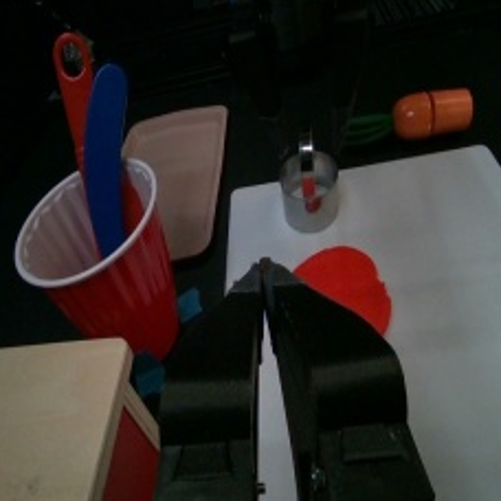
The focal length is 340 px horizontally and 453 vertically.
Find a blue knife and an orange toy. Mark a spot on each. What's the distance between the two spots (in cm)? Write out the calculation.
Blue knife: pixel (106, 148), depth ~ 25.5 cm
Orange toy: pixel (438, 110), depth ~ 36.1 cm
Offset in the image plane ~ 30.8 cm
Depth offset = 36.1 - 25.5 = 10.6 cm
Total distance = sqrt(offset in the image plane**2 + depth offset**2) = sqrt(30.8**2 + 10.6**2) = 32.6 cm
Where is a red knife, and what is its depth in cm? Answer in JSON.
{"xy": [71, 82], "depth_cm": 25.6}
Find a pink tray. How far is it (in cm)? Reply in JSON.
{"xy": [183, 170], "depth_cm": 44.4}
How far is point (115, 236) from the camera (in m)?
0.263
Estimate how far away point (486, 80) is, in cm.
42.9
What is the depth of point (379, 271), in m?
0.299
